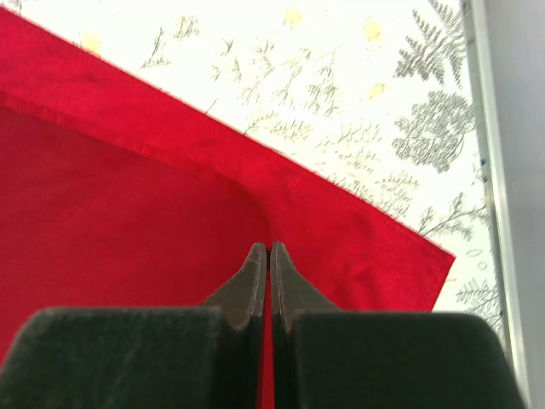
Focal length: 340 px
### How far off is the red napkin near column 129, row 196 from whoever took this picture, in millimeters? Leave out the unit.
215

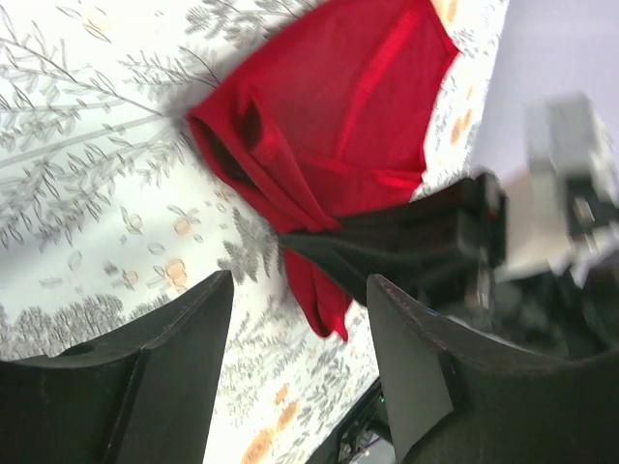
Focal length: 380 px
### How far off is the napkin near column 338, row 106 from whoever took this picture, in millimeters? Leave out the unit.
274

